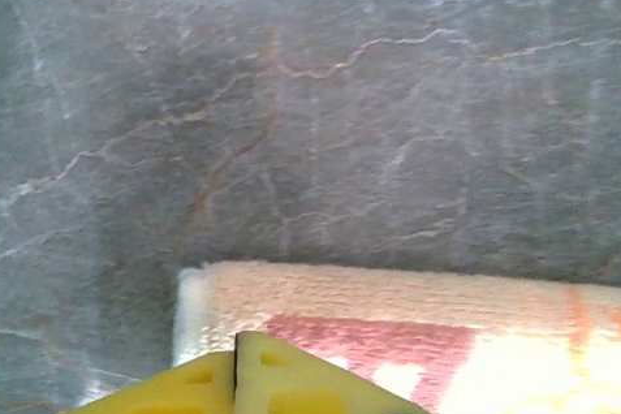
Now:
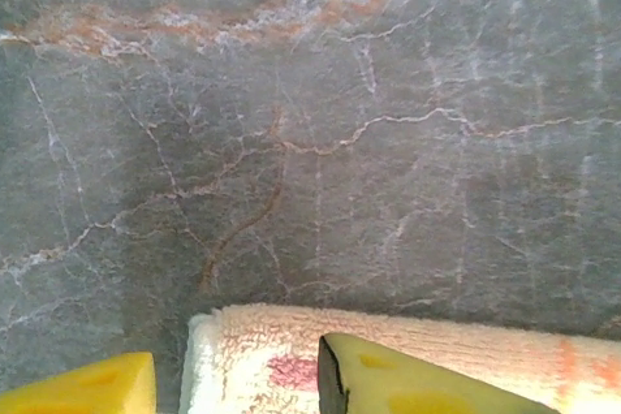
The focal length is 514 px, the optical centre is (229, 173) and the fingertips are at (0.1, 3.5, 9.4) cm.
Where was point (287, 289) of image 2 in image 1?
[283, 220]
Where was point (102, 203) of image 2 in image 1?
[90, 131]
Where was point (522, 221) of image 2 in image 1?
[528, 149]
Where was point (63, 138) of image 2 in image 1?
[48, 63]
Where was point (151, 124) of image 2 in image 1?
[140, 47]
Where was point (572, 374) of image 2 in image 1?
[584, 320]
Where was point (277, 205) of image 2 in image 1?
[272, 131]
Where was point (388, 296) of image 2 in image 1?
[389, 227]
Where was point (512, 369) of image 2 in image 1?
[520, 316]
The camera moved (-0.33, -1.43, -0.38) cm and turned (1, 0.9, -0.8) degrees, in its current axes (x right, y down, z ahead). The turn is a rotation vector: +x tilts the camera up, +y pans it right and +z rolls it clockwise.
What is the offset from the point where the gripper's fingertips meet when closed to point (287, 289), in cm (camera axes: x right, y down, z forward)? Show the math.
Match in image 1: (283, 220)
Lens distortion: small
With the camera's turn undone = (283, 220) rotated by (-1, -0.9, 0.8) degrees = (274, 230)
Parallax in y = 230 − 289 = -59 px
Pixels from centre = 230 − 173 = 57 px
Depth = (focal length × move down − pixels from centre × move ahead) / parallax = (514 × (-1.43) − 57 × (-0.38)) / (-59) = (-735.02 − (-21.66)) / (-59) = -713.36 / (-59) = 12.1 cm
Right of the camera = (x − centre x) × depth / focal length = (287 − 229) × 12.1 / 514 = 1.4 cm
Down from the camera = (y − centre y) × depth / focal length = (289 − 173) × 12.1 / 514 = 2.7 cm
From the fingertips = (right, down, depth) − fingertips = (1.4, 2.7, 12.1) − (0.1, 3.5, 9.4) = (1.3, -0.8, 2.7) cm
Between the fingers? no
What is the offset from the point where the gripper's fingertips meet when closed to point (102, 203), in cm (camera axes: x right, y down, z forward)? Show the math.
Match in image 1: (90, 131)
Lens distortion: small
With the camera's turn undone = (90, 131) rotated by (-1, -0.9, 0.8) degrees = (82, 138)
Parallax in y = 138 − 203 = -65 px
Pixels from centre = 138 − 173 = -35 px
Depth = (focal length × move down − pixels from centre × move ahead) / parallax = (514 × (-1.43) − (-35) × (-0.38)) / (-65) = (-735.02 − 13.3) / (-65) = -748.32 / (-65) = 11.5 cm
Right of the camera = (x − centre x) × depth / focal length = (102 − 229) × 11.5 / 514 = -2.8 cm
Down from the camera = (y − centre y) × depth / focal length = (203 − 173) × 11.5 / 514 = 0.7 cm
From the fingertips = (right, down, depth) − fingertips = (-2.8, 0.7, 11.5) − (0.1, 3.5, 9.4) = (-2.9, -2.8, 2.1) cm
Between the fingers? no
